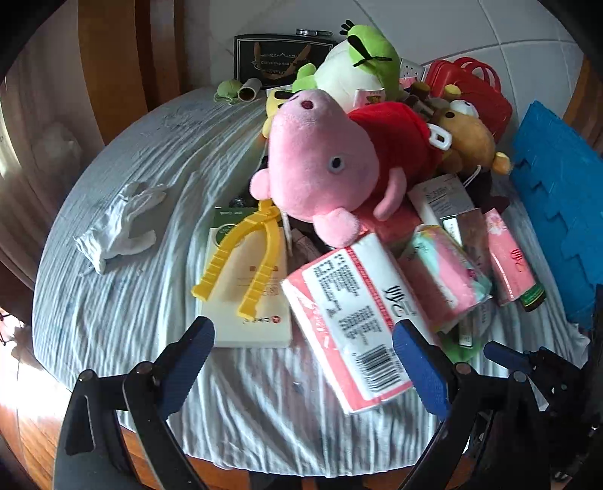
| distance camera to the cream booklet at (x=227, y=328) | 16.4cm |
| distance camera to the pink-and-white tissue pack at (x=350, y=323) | 14.5cm |
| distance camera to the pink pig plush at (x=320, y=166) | 13.7cm |
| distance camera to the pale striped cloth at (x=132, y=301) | 19.0cm |
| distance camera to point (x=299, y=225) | 23.2cm |
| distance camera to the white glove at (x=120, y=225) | 20.9cm |
